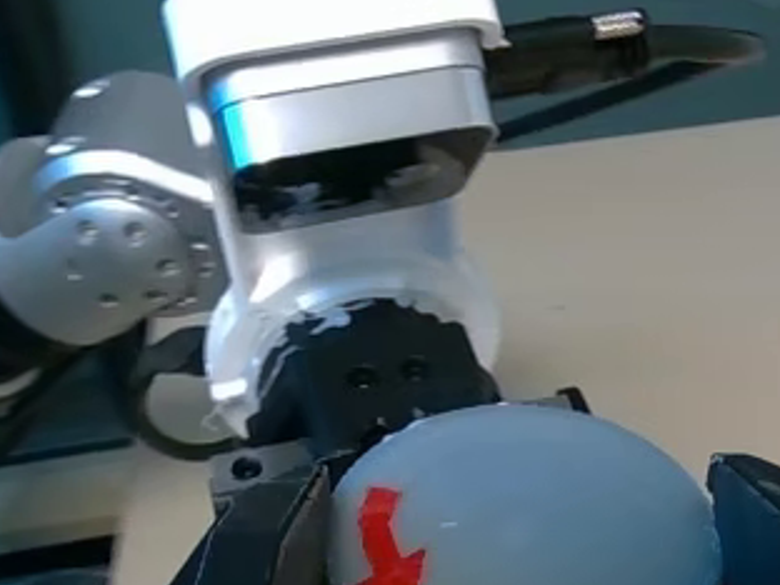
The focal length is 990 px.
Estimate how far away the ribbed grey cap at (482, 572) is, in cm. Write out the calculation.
Real size ≈ 4.8 cm
Edges: (331, 572), (721, 572)
Size in pixels = 721 - 331 = 390 px
Distance from the camera = focal length * real size / size in pixels = 990 * 4.8 / 390 = 12.2 cm
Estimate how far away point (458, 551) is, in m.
0.122
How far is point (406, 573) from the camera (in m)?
0.121
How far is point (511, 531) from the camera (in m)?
0.123
